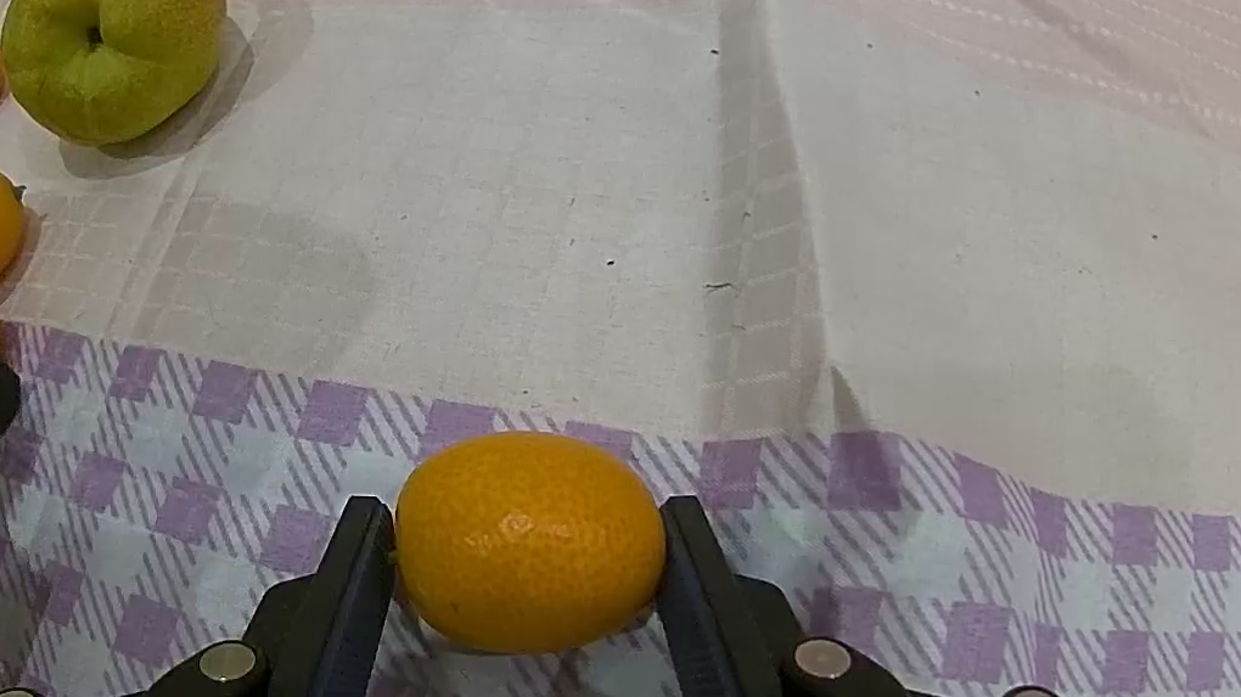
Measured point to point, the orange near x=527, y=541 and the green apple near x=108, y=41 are 15.4 centimetres apart.
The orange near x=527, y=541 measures 3.9 centimetres across.
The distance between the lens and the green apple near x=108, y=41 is 15.5 centimetres.
